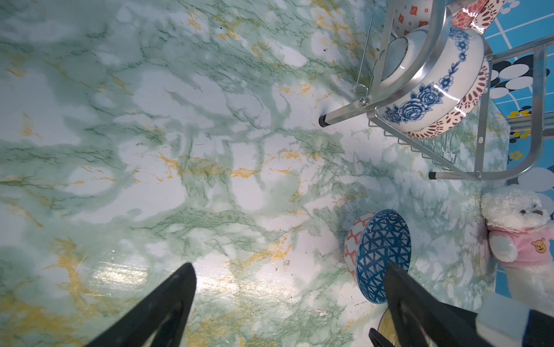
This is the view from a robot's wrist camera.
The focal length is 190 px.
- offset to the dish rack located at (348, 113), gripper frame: 3.0 inches right, 1.2 inches up, 7.0 inches forward
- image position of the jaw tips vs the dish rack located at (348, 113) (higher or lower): lower
